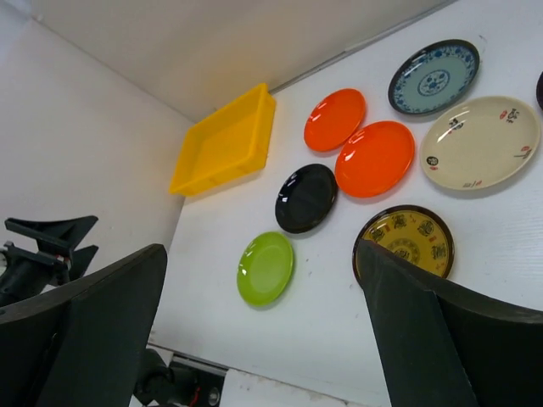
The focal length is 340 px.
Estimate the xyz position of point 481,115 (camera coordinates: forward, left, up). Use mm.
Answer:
(489, -307, 133)

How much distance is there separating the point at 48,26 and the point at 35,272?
2.435 feet

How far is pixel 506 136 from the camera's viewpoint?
17.91 inches

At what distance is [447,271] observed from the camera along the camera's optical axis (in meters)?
0.427

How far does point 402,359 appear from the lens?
100mm

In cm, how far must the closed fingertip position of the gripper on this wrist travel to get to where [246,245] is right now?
60.8

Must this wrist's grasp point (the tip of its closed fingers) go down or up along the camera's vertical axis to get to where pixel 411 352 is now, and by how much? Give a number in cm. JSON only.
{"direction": "down", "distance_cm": 2.1}

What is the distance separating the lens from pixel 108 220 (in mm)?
917

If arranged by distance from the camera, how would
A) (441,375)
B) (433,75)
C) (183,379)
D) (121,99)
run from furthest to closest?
1. (121,99)
2. (183,379)
3. (433,75)
4. (441,375)

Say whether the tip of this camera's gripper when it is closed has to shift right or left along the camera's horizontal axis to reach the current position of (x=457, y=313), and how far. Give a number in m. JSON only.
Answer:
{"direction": "right", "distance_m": 0.044}

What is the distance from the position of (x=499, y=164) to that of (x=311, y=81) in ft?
1.658

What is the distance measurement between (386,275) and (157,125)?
1092 mm

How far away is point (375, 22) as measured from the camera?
716 millimetres

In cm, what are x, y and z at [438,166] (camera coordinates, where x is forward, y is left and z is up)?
(50.6, -25.0, 6.0)

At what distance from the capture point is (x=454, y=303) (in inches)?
3.03

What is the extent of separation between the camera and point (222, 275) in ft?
2.520

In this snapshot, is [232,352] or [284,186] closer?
[232,352]

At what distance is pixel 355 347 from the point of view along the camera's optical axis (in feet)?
1.596

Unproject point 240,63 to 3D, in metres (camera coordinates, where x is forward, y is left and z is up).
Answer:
(0.893, 0.087, 0.382)

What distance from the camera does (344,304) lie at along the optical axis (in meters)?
0.526

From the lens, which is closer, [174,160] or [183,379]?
[183,379]

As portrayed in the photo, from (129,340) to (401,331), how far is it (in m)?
0.087

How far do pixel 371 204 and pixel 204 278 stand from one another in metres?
0.448

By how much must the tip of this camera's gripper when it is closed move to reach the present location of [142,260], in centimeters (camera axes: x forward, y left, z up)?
(-2.6, 4.3, -0.1)

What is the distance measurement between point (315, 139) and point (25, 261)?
1.841 feet

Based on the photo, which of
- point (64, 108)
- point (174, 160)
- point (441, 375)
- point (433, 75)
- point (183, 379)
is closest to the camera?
point (441, 375)
